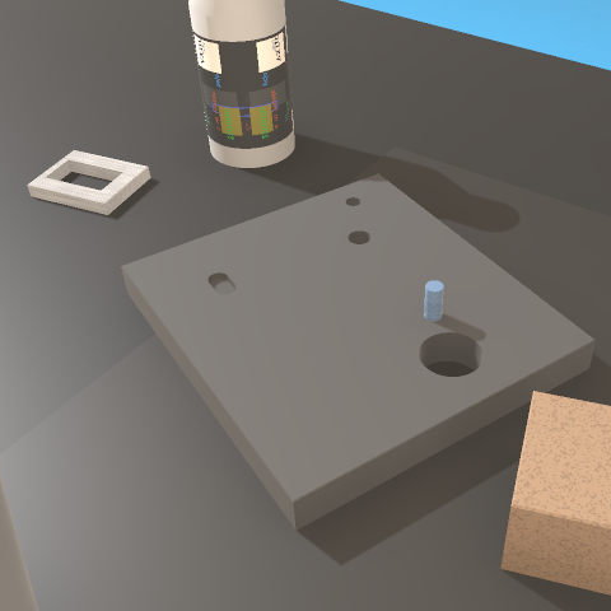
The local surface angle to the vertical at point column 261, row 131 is 0 degrees.
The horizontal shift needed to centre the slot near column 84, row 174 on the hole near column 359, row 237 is 0.203 meters.
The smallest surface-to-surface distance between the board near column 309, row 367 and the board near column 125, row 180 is 0.084 meters.
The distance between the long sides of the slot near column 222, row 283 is 0.011 meters.
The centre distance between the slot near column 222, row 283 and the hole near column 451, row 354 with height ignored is 0.130 meters.
